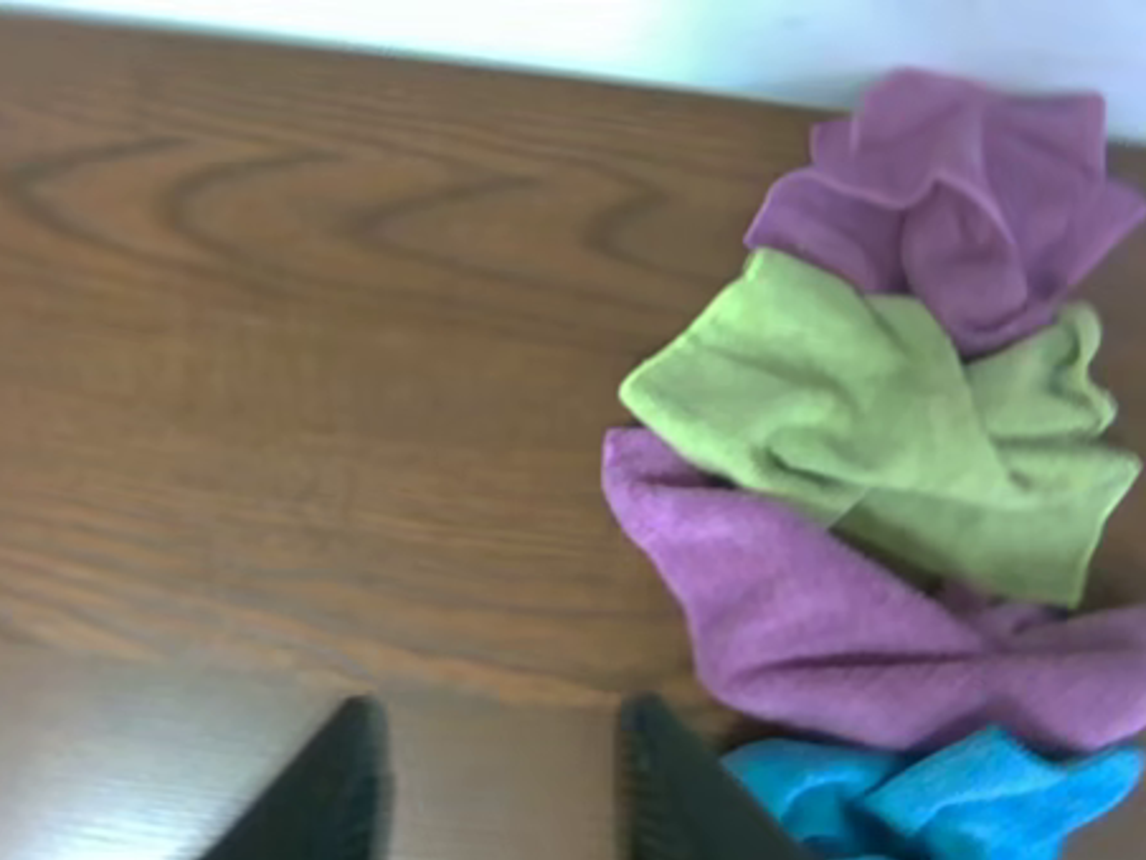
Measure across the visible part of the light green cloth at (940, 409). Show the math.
True span ≈ 23.2 cm
Endpoints: (709, 308), (1125, 490)
Span in the image = √((1125 - 709)² + (490 - 308)²) = 454 px
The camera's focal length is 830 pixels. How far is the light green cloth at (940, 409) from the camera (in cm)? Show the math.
Depth = focal length · true span / span in the image = 830 · 23.2 / 454 = 42.4 cm
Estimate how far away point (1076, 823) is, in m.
0.377
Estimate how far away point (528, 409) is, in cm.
44.4
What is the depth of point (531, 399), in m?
0.445
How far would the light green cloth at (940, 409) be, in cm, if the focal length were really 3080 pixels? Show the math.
Depth = focal length · true span / span in the image = 3080 · 23.2 / 454 = 157.4 cm
